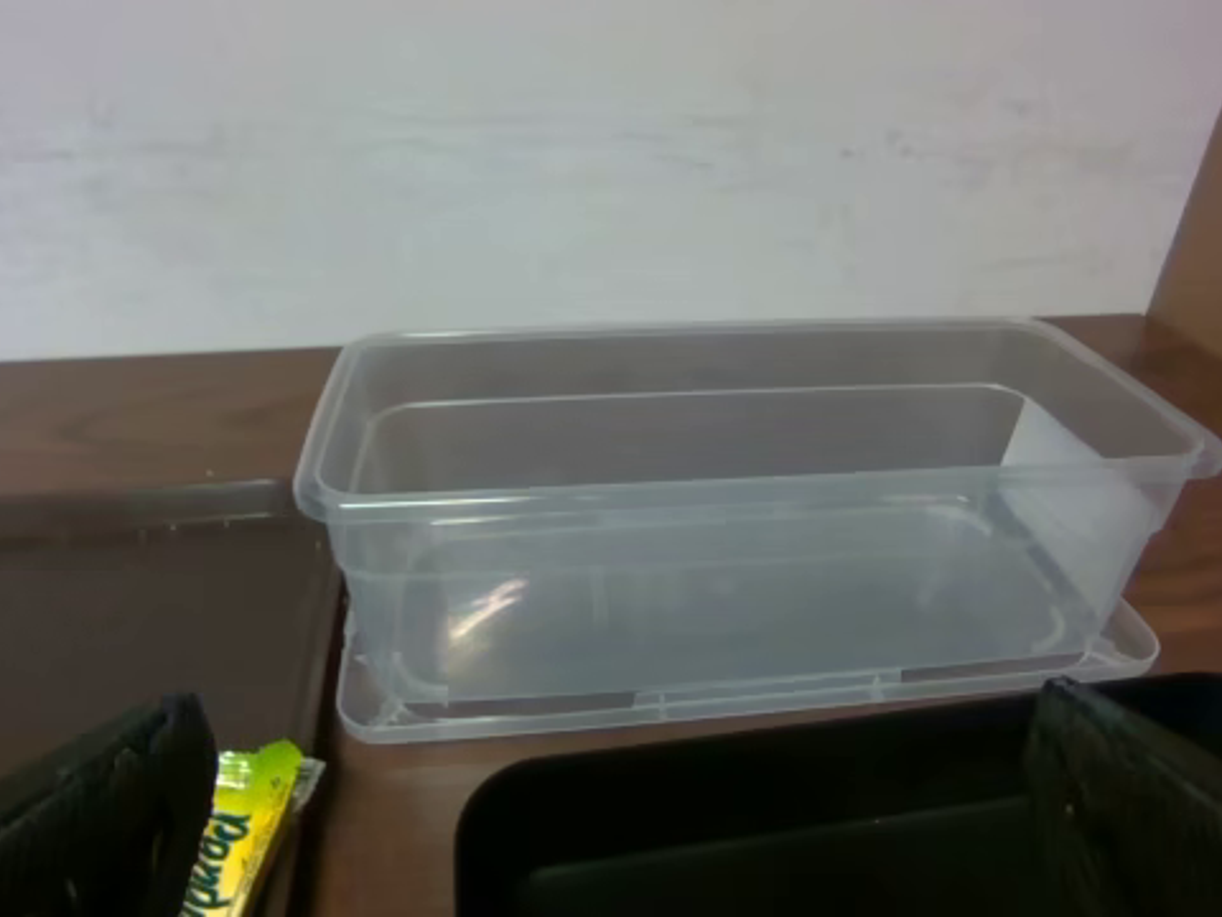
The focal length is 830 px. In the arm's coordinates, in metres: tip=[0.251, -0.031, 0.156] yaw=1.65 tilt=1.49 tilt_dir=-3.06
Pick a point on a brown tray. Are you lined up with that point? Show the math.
Brown tray: pixel (8, 615)
Spot straight below the gripper: below the image
Offset right in the image: about -0.259 m
Offset up in the image: about 0.204 m
Image right, in the arm's axes = (cos(yaw), sin(yaw)) = (cos(1.65), sin(1.65)) = (-0.079, 0.997)
Image up, in the arm's axes = (-sin(yaw), cos(yaw)) = (-0.997, -0.079)
Move = offset right * image right + offset up * image up = -0.259 * (-0.079, 0.997) + 0.204 * (-0.997, -0.079) = (-0.183, -0.274) m
Target = tip + move = (0.251, -0.031) + (-0.183, -0.274) = (0.068, -0.305) m
Distance to move = sqrt((-0.183)^2 + (-0.274)^2) = 0.329 m
Lined up (within 0.02 m)? 0.329 >= 0.02, so no
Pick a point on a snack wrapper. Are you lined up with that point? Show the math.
Snack wrapper: pixel (263, 778)
Spot straight below the gripper: below the image
Offset right in the image: about -0.107 m
Offset up in the image: about 0.105 m
Image right, in the arm's axes = (cos(yaw), sin(yaw)) = (cos(1.65), sin(1.65)) = (-0.079, 0.997)
Image up, in the arm's axes = (-sin(yaw), cos(yaw)) = (-0.997, -0.079)
Move = offset right * image right + offset up * image up = -0.107 * (-0.079, 0.997) + 0.105 * (-0.997, -0.079) = (-0.096, -0.115) m
Target = tip + move = (0.251, -0.031) + (-0.096, -0.115) = (0.155, -0.146) m
Distance to move = sqrt((-0.096)^2 + (-0.115)^2) = 0.150 m
Lined up (within 0.02 m)? 0.150 >= 0.02, so no
